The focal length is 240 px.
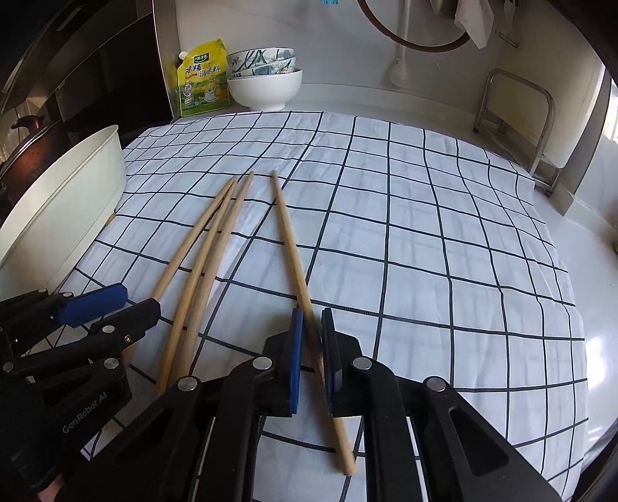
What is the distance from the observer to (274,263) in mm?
154

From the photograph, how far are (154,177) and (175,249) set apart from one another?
15.6 cm

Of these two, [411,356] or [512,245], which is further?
[512,245]

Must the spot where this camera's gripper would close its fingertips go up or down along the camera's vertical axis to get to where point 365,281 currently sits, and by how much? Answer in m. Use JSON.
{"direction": "up", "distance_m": 0.025}

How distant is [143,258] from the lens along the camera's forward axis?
156 mm

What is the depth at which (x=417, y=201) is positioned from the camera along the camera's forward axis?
0.193m

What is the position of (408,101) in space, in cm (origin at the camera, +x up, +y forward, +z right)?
(33.0, 36.9, 19.8)

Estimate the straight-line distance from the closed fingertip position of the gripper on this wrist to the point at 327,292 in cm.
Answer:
2.4

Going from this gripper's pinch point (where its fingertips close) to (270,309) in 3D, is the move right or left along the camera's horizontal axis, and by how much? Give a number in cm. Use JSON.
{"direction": "left", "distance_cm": 2.4}

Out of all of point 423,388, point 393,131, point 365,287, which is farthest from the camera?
point 393,131

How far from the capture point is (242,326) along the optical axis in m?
0.127

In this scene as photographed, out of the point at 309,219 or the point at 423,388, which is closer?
the point at 423,388

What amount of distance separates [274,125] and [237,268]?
239mm

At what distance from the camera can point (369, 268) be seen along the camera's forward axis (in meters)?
0.150

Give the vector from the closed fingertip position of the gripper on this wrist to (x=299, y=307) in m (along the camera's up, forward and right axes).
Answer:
(0.012, 0.005, -0.007)

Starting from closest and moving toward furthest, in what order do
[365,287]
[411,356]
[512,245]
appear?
[411,356] → [365,287] → [512,245]

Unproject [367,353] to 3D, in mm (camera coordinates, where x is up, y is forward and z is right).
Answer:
(-47, 117, 30)

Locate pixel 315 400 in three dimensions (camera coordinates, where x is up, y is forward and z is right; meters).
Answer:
(-0.067, 0.103, 0.003)

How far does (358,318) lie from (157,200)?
222 mm

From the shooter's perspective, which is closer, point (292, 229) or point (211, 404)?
point (211, 404)

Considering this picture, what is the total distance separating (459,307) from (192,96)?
1.933 ft

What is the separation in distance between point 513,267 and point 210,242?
0.805 feet

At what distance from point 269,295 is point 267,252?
3.4 centimetres

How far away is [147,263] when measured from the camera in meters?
0.154

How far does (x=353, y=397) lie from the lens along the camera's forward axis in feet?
0.221

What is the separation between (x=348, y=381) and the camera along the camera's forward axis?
0.241ft

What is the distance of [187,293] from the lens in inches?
5.29
